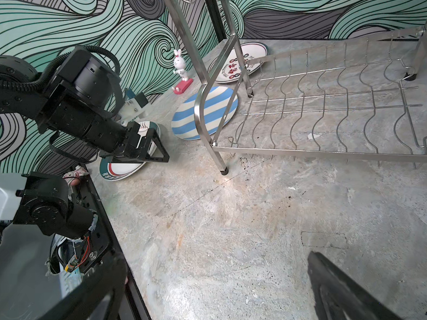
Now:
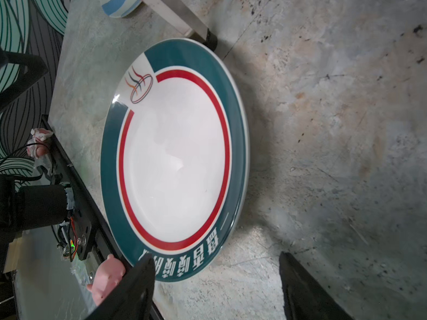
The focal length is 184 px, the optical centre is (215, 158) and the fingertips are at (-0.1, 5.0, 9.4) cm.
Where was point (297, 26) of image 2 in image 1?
[258, 181]
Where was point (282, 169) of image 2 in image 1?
[243, 231]
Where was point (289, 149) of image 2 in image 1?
[248, 223]
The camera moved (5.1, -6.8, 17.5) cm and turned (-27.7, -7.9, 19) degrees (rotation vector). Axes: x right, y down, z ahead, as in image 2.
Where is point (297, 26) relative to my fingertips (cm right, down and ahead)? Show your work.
Match in image 1: (258, 181)
Lens distortion: small, but non-square pixels can throw off triangulation
Depth by eye ≈ 12.2 cm
Right of the camera ≈ 5.4 cm
Down from the camera ≈ -8.2 cm
Offset = (right, down, depth) - fingertips = (5.4, -8.2, 12.2) - (-0.1, 5.0, 9.4) = (5.5, -13.2, 2.8) cm
Is that point where the fingertips would close? no
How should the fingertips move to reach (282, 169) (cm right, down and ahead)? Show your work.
Match in image 1: (243, 231)
Lens distortion: small, but non-square pixels can throw off triangulation
Depth by eye ≈ 12.3 cm
Right of the camera = (x - centre x) * depth / focal length = (282 - 215) * 12.3 / 184 = 4.5 cm
Down from the camera = (y - centre y) * depth / focal length = (169 - 158) * 12.3 / 184 = 0.7 cm
Offset = (right, down, depth) - fingertips = (4.5, 0.7, 12.3) - (-0.1, 5.0, 9.4) = (4.6, -4.3, 2.9) cm
Is that point where the fingertips would close? no
